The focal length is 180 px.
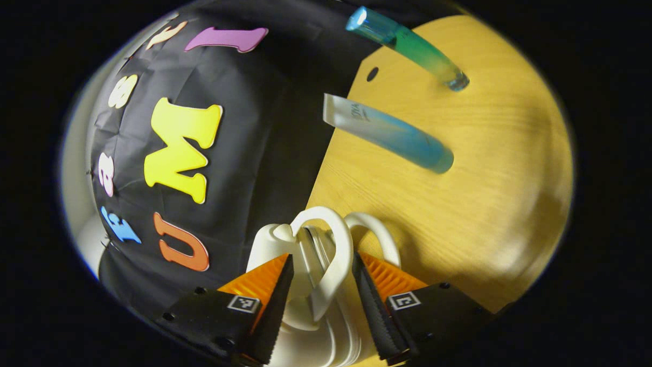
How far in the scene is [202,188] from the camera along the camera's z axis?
442mm

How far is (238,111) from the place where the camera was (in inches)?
15.51

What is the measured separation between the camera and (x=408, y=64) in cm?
24.0

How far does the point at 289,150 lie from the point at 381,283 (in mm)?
442

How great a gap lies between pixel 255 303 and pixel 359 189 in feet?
0.91

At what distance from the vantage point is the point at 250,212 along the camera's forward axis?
19.64 inches

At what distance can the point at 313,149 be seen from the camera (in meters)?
0.49

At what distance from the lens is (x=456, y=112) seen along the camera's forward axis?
0.15 m

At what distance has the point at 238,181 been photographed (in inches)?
18.11

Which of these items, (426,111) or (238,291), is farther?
(426,111)

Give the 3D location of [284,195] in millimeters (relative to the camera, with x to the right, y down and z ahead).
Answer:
(-126, 41, 505)

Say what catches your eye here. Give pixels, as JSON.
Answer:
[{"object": "wooden table", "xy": [481, 202]}, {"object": "white suitcase", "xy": [309, 332]}, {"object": "blue squeeze tube", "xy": [390, 135]}, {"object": "blue-green bottle", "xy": [411, 47]}]

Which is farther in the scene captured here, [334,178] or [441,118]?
[334,178]

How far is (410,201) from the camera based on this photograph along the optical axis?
19.3cm

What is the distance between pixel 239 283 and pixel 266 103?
47.1cm

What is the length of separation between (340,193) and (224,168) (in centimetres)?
34.4

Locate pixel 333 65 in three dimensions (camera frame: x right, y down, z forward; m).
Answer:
(0.023, -0.407, 0.402)
